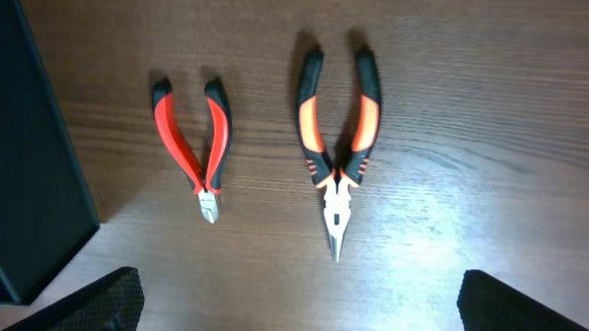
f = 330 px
Relative to my fingers, the red pliers at (207, 187) are on my left.
From the look of it, the red pliers at (207, 187) are 24 centimeters from the camera.
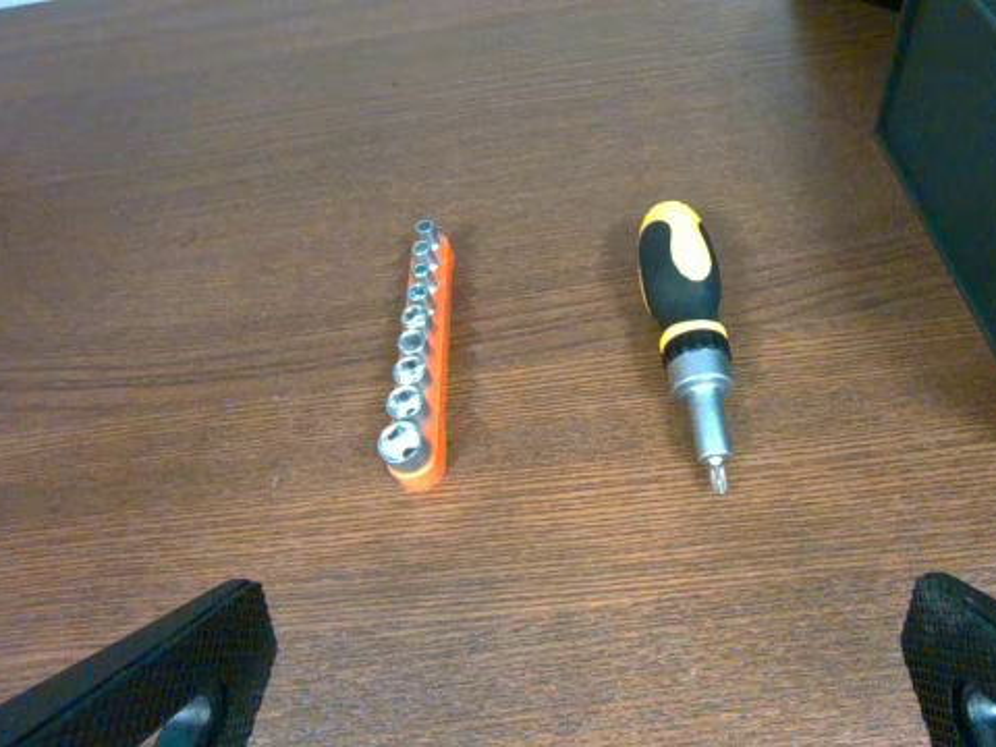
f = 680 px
Relative to my fingers, the yellow-and-black screwdriver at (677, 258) is on my right.
From the look of it, the yellow-and-black screwdriver is 25 centimeters from the camera.
